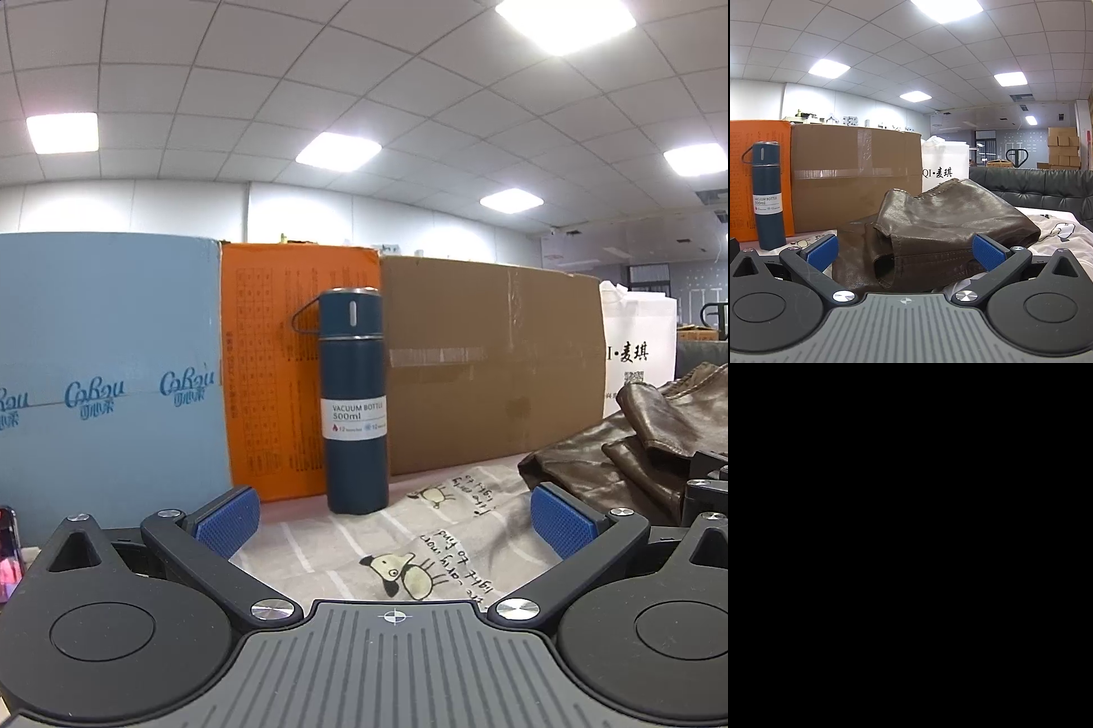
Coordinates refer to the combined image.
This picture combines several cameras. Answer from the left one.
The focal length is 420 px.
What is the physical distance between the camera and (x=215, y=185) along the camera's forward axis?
379.8cm

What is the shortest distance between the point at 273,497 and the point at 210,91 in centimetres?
292.1

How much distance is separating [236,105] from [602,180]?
3.454m

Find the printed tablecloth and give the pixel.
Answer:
(440, 560)

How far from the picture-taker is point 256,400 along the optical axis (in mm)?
439

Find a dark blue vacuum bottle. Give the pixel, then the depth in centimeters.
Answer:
(356, 404), 39.4 centimeters

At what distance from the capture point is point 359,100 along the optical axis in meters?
2.560

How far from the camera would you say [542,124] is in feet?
8.708

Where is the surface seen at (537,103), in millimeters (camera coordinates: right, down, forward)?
(1182, -1885, 2373)

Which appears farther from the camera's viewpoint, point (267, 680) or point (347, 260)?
point (347, 260)

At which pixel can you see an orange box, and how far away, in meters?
(273, 364), 0.444 meters

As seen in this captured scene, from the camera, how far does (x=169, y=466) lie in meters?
0.329

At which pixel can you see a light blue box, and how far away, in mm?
(75,364), 277 mm

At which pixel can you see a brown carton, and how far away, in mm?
(496, 364), 555 mm

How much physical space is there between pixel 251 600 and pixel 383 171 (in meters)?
4.250

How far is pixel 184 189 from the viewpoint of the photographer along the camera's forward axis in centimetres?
366.1

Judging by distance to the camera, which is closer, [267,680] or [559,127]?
[267,680]

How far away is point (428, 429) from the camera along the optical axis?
521 millimetres

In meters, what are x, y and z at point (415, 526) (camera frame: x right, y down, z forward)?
(0.043, 0.140, 0.339)

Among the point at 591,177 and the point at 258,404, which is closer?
the point at 258,404

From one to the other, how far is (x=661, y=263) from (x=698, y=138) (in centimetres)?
319.6

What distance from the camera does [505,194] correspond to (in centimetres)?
416.2
